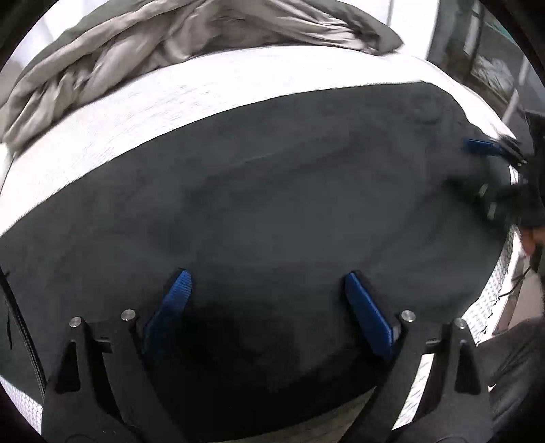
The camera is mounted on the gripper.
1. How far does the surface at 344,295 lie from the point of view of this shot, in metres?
That's 0.115 metres.
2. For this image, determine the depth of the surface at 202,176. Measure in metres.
Somewhere near 0.170 metres.
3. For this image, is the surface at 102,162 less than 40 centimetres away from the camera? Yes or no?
yes
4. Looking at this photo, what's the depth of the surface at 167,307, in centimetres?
It's about 8.8 centimetres away.
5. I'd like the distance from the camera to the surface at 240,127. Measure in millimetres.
210 millimetres, roughly.
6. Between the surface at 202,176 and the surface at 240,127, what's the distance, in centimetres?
Around 7.7 centimetres.
